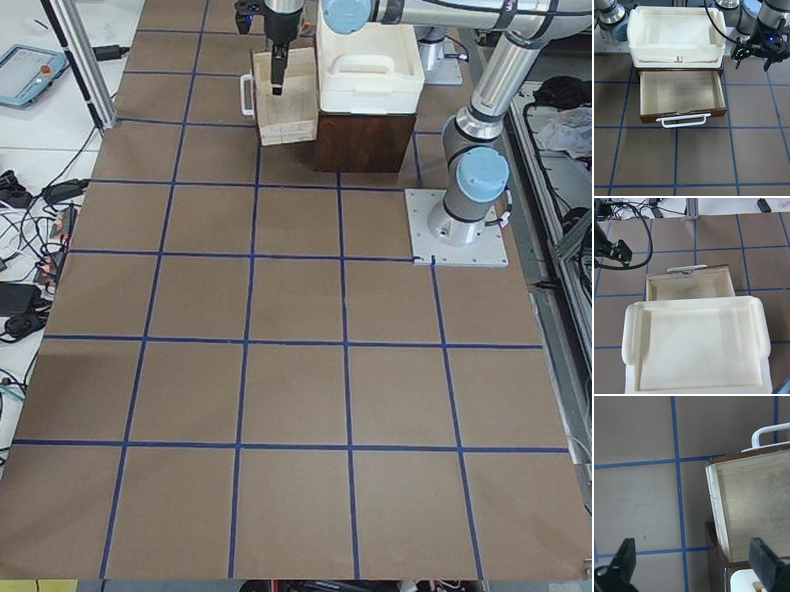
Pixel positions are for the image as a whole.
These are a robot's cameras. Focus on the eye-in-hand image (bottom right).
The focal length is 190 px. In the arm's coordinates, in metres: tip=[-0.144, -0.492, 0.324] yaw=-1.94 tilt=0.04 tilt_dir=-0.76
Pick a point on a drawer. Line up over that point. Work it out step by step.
Drawer: pixel (761, 505)
Going straight down, the gripper lands at: (684, 487)
Gap right in the picture: about 0.145 m
Gap up in the picture: about -0.022 m
Picture right, in the arm's axes = (cos(yaw), sin(yaw)) = (cos(-1.94), sin(-1.94)) = (-0.361, -0.933)
Picture up, in the arm's axes = (-sin(yaw), cos(yaw)) = (0.933, -0.361)
Move = gap right * picture right + gap up * picture up = 0.145 * (-0.361, -0.933) + (-0.022) * (0.933, -0.361) = (-0.073, -0.127) m
New position = tip + move = (-0.144, -0.492) + (-0.073, -0.127) = (-0.217, -0.619) m
Distance to move = sqrt((-0.073)^2 + (-0.127)^2) = 0.146 m
Lined up to begin with (within 0.02 m)? 0.146 >= 0.02, so no
